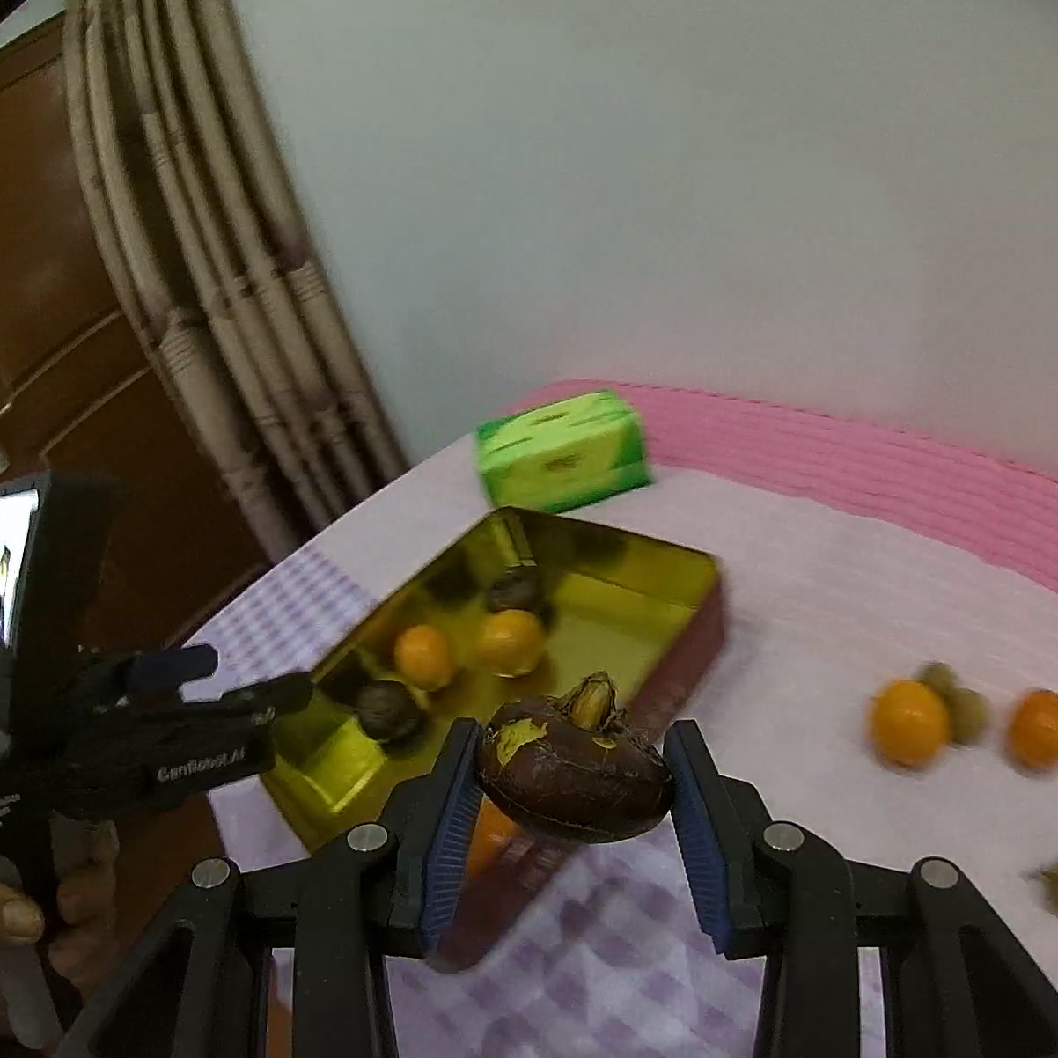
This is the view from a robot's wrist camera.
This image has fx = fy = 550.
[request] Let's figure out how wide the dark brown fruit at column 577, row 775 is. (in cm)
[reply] It's about 3 cm across.
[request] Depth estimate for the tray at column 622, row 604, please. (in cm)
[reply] Estimated at 33 cm.
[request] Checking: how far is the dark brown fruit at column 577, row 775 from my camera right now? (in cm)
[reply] Roughly 10 cm from the viewpoint.
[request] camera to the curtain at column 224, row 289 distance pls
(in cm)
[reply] I'd estimate 85 cm.
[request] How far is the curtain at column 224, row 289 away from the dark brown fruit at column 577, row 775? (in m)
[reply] Just about 1.26 m.
